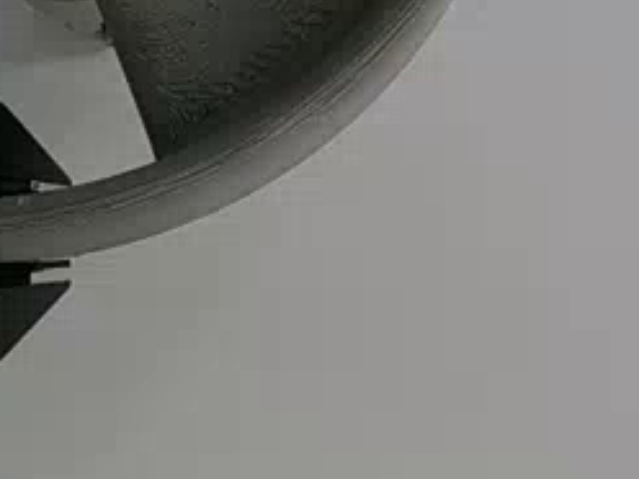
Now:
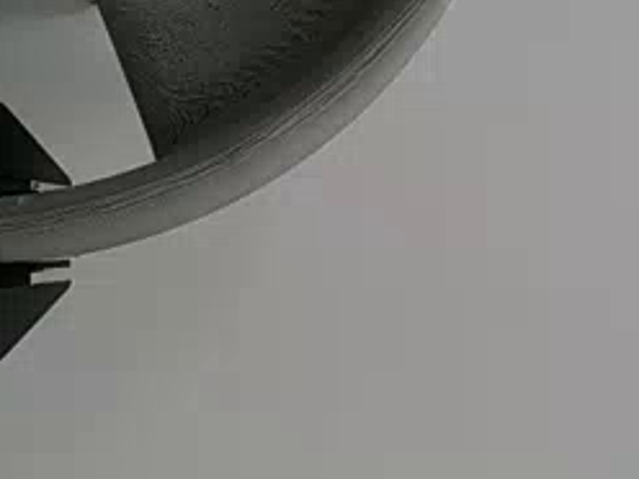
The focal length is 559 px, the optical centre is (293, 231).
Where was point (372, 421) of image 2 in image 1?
[375, 425]
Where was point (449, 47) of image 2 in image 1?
[439, 76]
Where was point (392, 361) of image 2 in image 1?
[393, 369]
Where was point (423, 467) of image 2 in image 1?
[424, 467]
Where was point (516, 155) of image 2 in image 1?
[504, 175]
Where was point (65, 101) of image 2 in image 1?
[87, 135]
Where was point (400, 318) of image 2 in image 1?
[399, 328]
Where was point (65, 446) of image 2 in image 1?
[92, 453]
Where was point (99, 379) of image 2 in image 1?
[122, 390]
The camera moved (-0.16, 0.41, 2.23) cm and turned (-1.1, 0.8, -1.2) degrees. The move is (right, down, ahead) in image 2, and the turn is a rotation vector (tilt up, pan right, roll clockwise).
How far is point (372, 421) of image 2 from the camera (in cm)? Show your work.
Match in image 1: (375, 425)
Lens distortion: small
With the camera's turn undone = (375, 425) rotated by (1.1, -0.8, 1.2) degrees = (363, 414)
Disparity in x = 363 − 372 = -9 px, too small to triangulate
Estimated depth ≈ 26.7 cm
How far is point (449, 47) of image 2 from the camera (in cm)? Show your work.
Match in image 1: (439, 76)
Lens distortion: small
With the camera's turn undone = (439, 76) rotated by (1.1, -0.8, 1.2) degrees = (435, 68)
Disparity in y = 68 − 47 = 21 px
Pixels from centre = 68 − 231 = -163 px
Depth = (focal length × move down − pixels from centre × move ahead) / disparity = (559 × 0.41 − (-163) × 2.23) / 21 = (229.19 − (-363.49)) / 21 = 592.68 / 21 = 28.2 cm
